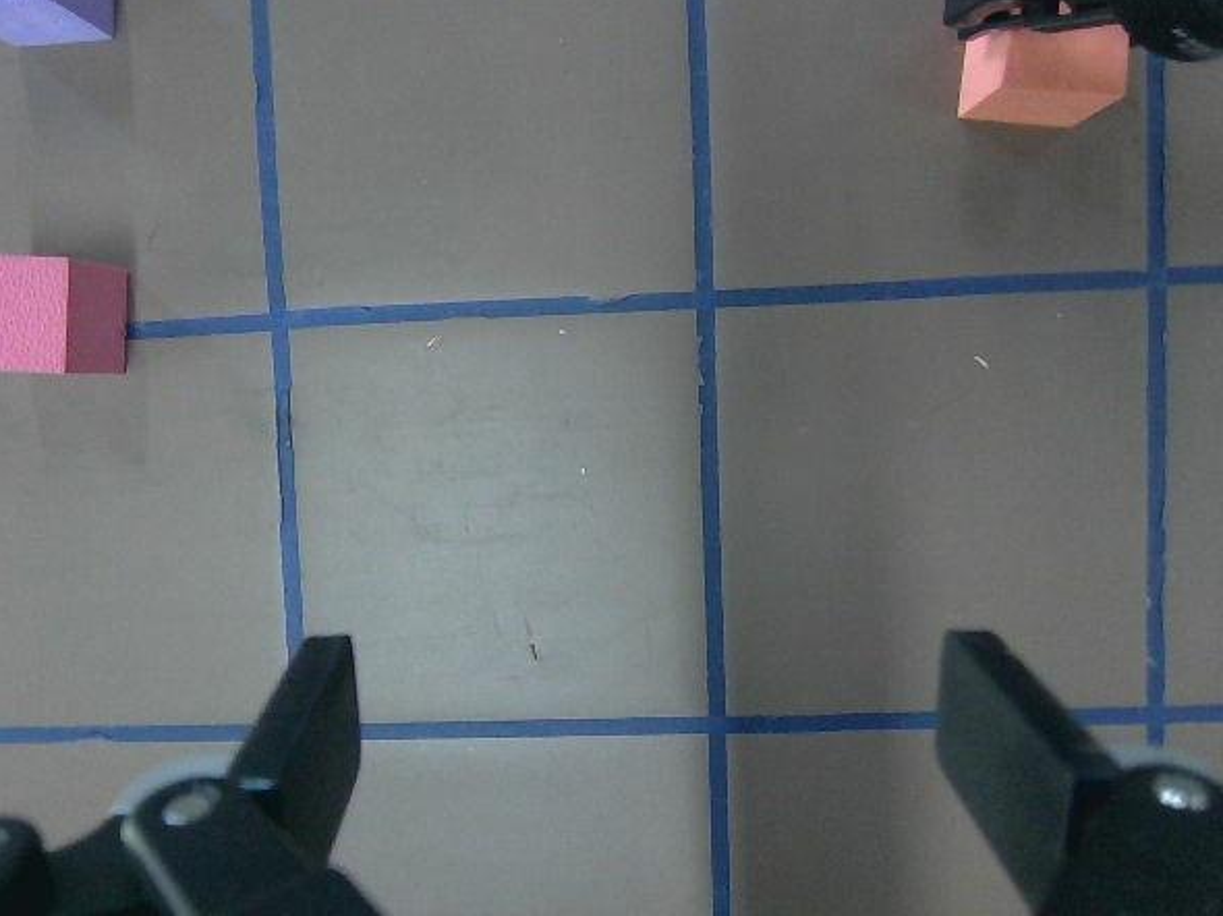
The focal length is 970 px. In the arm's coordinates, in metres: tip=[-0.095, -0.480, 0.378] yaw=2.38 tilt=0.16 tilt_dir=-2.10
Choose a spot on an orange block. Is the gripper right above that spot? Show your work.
Orange block: pixel (1027, 77)
Where the gripper would land: (640, 453)
Offset right in the image ≈ 0.181 m
Offset up in the image ≈ 0.181 m
Image right, in the arm's axes = (cos(yaw), sin(yaw)) = (cos(2.38), sin(2.38)) = (-0.724, 0.690)
Image up, in the arm's axes = (-sin(yaw), cos(yaw)) = (-0.690, -0.724)
Move = offset right · image right + offset up · image up = 0.181 · (-0.724, 0.690) + 0.181 · (-0.690, -0.724) = (-0.256, -0.006) m
Goal = tip + move = (-0.095, -0.480) + (-0.256, -0.006) = (-0.351, -0.486) m
Length of the move = √((-0.256)² + (-0.006)²) = 0.256 m
Lined up (within 0.02 m)? 0.256 ≥ 0.02, so no
